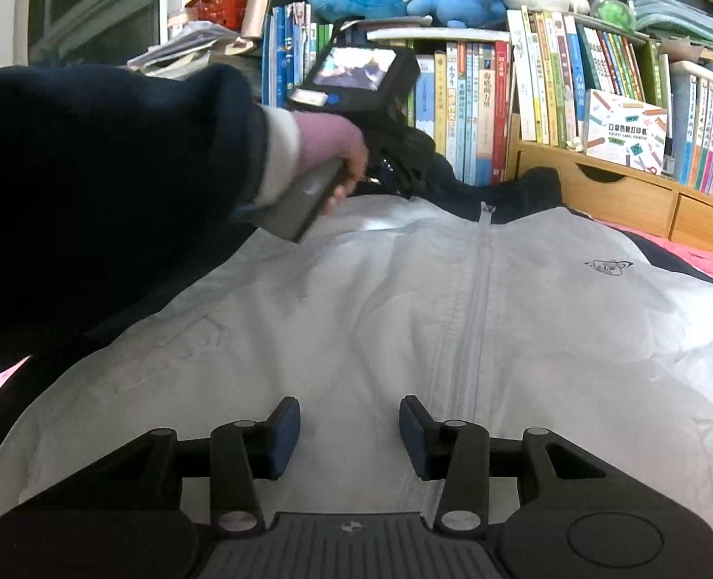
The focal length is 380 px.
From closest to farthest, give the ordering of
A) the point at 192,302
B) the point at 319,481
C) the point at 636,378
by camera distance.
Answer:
the point at 319,481 → the point at 636,378 → the point at 192,302

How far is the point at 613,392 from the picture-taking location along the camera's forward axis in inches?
5.93

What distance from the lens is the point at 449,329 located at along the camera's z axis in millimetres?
201

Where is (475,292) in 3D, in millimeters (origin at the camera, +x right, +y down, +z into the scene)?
(75, 1, 235)

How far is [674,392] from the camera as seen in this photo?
0.14 metres

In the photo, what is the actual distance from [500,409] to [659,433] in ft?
0.27

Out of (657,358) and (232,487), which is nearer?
(232,487)

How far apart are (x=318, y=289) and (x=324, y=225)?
4.80 inches

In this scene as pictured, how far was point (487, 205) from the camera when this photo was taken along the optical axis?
421 millimetres

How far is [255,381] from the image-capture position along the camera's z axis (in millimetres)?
167

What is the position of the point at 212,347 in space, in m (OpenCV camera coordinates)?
(-0.076, 0.030, 0.189)

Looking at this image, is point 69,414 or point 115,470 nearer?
point 115,470

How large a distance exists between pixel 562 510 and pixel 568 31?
58.6 centimetres

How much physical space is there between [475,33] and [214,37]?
367mm

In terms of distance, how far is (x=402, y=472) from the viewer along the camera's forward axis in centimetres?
12.6

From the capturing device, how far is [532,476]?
6.9 centimetres

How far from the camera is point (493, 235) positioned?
329mm

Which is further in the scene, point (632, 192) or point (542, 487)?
point (632, 192)

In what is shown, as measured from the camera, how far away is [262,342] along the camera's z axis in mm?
192

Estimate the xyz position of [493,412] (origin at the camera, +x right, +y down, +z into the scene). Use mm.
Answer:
(59, 52, 150)

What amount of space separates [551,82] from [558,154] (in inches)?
4.74

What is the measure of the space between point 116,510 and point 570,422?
165 millimetres

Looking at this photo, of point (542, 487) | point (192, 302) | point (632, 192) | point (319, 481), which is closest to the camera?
point (542, 487)
